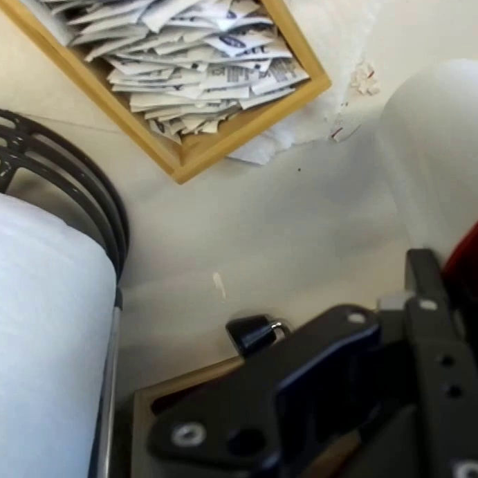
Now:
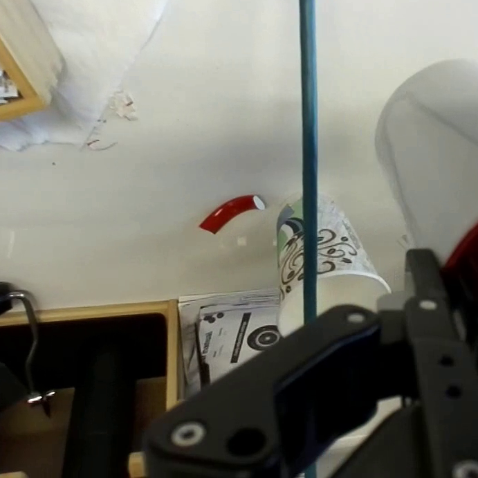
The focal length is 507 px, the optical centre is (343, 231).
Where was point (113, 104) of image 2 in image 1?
[355, 81]
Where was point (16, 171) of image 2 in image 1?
[265, 188]
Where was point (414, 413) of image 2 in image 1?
on the gripper
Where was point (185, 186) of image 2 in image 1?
hidden
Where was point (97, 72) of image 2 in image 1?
[339, 46]
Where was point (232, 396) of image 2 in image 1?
on the gripper
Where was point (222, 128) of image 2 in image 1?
hidden
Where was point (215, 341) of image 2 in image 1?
hidden
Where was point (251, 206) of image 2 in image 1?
out of view
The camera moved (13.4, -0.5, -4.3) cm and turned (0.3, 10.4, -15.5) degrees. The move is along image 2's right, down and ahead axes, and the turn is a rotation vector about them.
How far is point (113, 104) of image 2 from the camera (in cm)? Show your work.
Match in image 1: (355, 81)
Lens distortion: small
Without the rotation = (355, 81) rotated by (-0.3, -10.4, 15.5) degrees = (303, 79)
Disparity in x = 303 − 113 = 190 px
Pixels from centre = 303 − 343 = -40 px
Depth = (focal length × move right − pixels from centre × move ahead) ÷ disparity = (507 × 13.4 − (-40) × (-4.3)) ÷ 190 = (6793.8 − 172) ÷ 190 = 6621.8 ÷ 190 = 34.9 cm
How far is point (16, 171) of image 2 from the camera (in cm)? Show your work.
Match in image 1: (265, 188)
Lens distortion: small
Without the rotation = (265, 188) rotated by (-0.3, -10.4, 15.5) degrees = (183, 156)
Disparity in x = 183 − 16 = 167 px
Pixels from centre = 183 − 343 = -160 px
Depth = (focal length × move right − pixels from centre × move ahead) ÷ disparity = (507 × 13.4 − (-160) × (-4.3)) ÷ 167 = (6793.8 − 688) ÷ 167 = 6105.8 ÷ 167 = 36.6 cm
